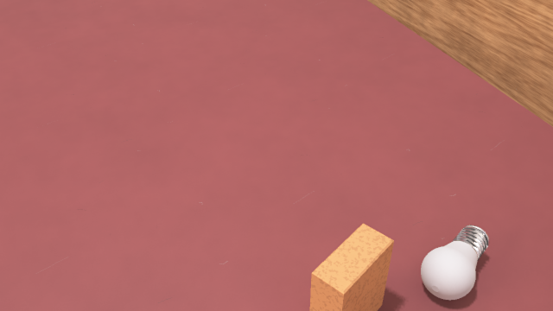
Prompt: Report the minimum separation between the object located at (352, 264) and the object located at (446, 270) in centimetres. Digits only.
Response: 2

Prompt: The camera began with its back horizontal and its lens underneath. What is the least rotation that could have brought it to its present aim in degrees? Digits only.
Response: 52

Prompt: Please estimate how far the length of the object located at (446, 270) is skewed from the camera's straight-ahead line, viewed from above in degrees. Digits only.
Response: 42

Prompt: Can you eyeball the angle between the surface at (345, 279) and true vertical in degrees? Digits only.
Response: 90

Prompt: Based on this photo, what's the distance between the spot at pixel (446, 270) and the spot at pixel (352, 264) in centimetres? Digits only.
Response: 6

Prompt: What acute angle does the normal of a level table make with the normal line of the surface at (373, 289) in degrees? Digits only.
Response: 90

